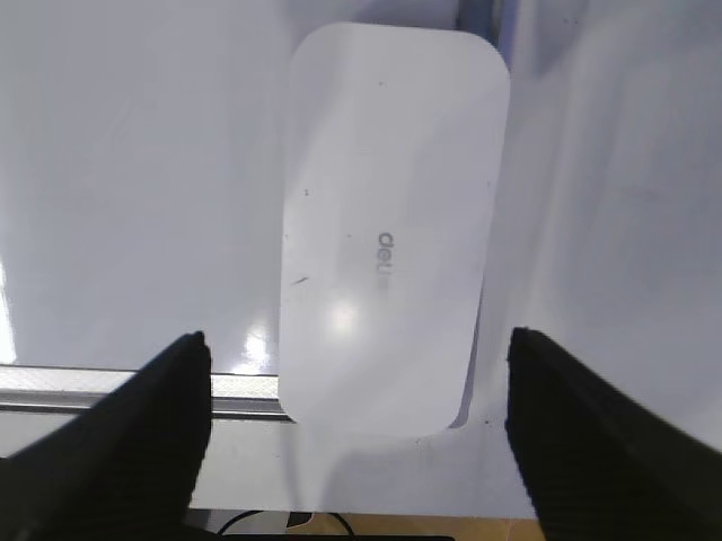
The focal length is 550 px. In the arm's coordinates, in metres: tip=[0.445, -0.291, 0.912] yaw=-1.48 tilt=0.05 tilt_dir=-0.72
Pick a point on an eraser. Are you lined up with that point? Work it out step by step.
Eraser: pixel (389, 225)
Going straight down, the gripper lands at: (349, 270)
Gap right in the image ~ 0.011 m
Gap up in the image ~ 0.014 m
Image right, in the arm's axes = (cos(yaw), sin(yaw)) = (cos(-1.48), sin(-1.48)) = (0.091, -0.996)
Image up, in the arm's axes = (-sin(yaw), cos(yaw)) = (0.996, 0.091)
Move = gap right * image right + gap up * image up = 0.011 * (0.091, -0.996) + 0.014 * (0.996, 0.091) = (0.015, -0.010) m
New position = tip + move = (0.445, -0.291) + (0.015, -0.010) = (0.460, -0.301) m
Distance to move = sqrt(0.015**2 + (-0.010)**2) = 0.018 m
Lined up (within 0.02 m)? 0.018 < 0.02, so yes
